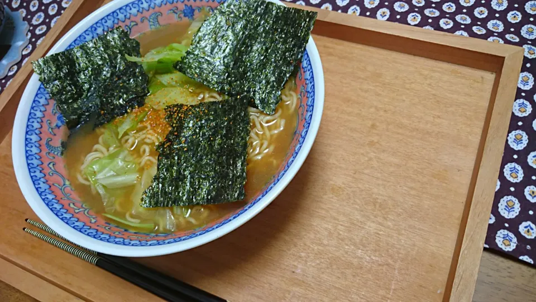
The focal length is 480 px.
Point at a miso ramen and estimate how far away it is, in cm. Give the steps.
Position in the image: (146, 154)
Endpoints: (72, 182), (296, 117)
Apparent span = √((296 - 72)² + (182 - 117)²) = 233 px
True span ≈ 15.5 cm
Distance from the camera = focal length × true span / apparent span = 480 × 15.5 / 233 = 31.9 cm
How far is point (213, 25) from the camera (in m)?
0.32
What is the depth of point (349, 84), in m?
0.36
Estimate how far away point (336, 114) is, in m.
0.35
